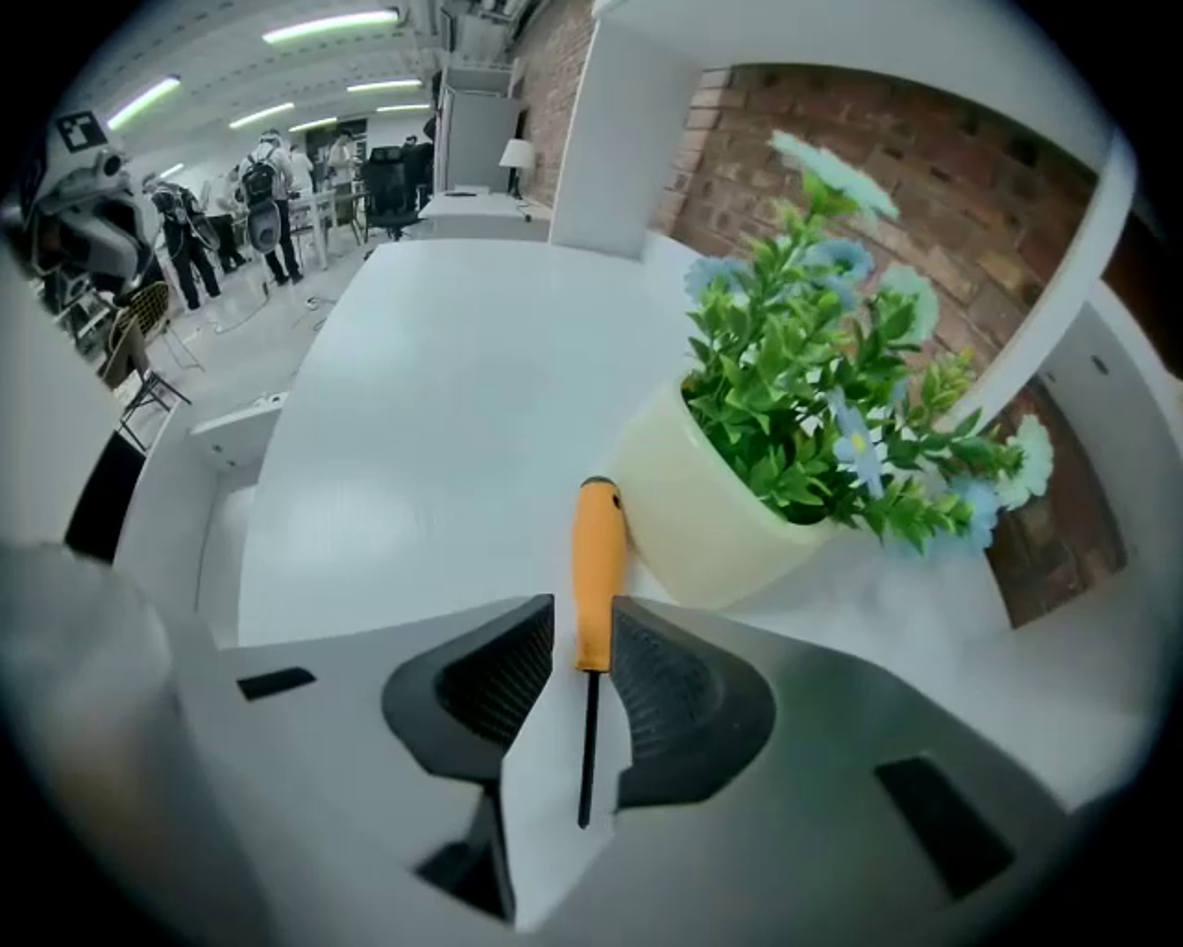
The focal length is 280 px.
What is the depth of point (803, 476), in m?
0.085
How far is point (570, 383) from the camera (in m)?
0.231
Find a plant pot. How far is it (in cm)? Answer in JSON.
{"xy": [712, 509], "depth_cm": 10.5}
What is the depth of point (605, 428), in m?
0.208
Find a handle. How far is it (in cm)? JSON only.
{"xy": [596, 565], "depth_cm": 12.8}
